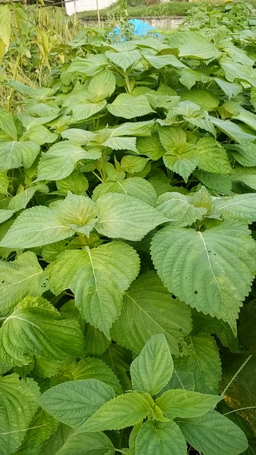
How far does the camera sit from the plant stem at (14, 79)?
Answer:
Around 2.81 m
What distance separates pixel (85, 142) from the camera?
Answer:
Around 2.15 m
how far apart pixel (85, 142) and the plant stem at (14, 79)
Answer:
Around 0.83 m
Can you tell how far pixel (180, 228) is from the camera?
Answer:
Around 1.86 m
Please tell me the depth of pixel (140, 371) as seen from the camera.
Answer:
Around 1.68 m
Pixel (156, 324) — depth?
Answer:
Around 1.85 m
